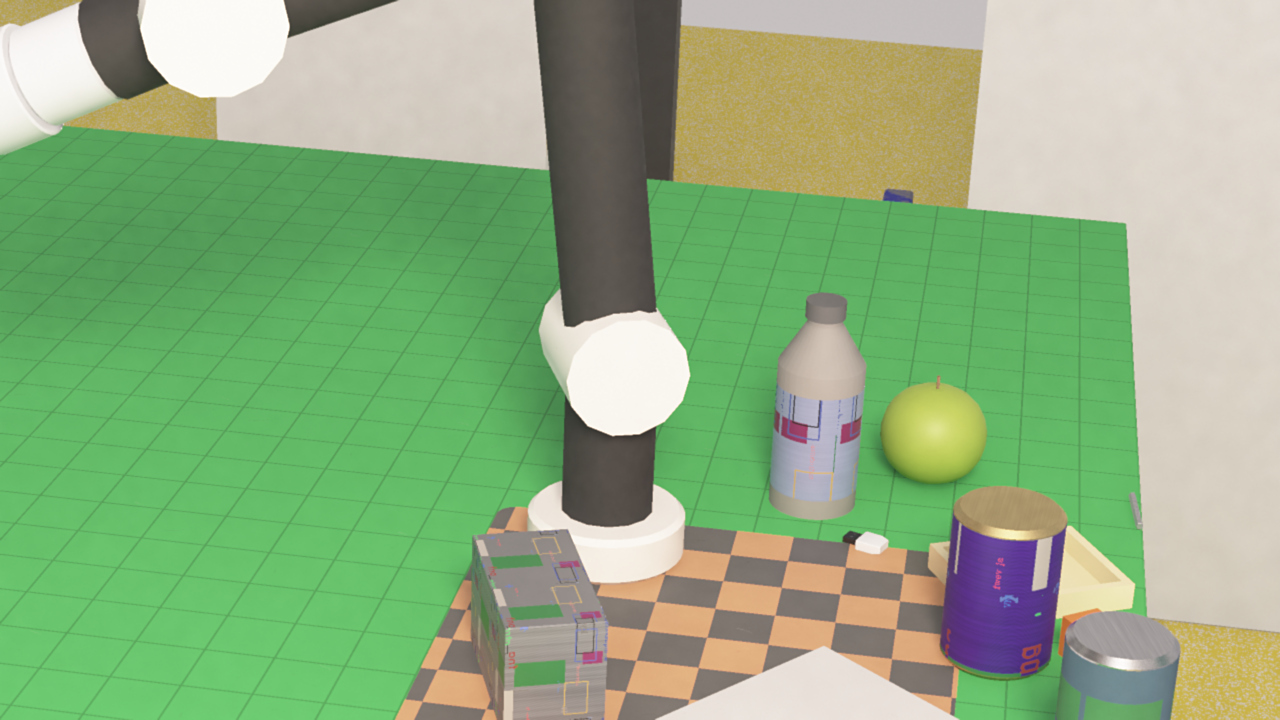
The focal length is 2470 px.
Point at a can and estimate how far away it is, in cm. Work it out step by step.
Position in the image: (1002, 582)
Opposite edges: (992, 679), (1013, 487)
Size in pixels = sqrt((1013 - 992)**2 + (679 - 487)**2) = 193 px
Actual size ~ 12.6 cm
Depth = focal length * actual size / size in pixels = 2470 * 12.6 / 193 = 161.3 cm
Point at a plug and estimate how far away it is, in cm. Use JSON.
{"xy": [866, 542], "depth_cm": 178.2}
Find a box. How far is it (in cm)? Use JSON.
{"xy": [537, 627], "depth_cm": 150.2}
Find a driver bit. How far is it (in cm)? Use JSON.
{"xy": [1135, 511], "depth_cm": 185.3}
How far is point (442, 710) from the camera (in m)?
1.558
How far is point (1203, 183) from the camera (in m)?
3.166
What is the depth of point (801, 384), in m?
1.792
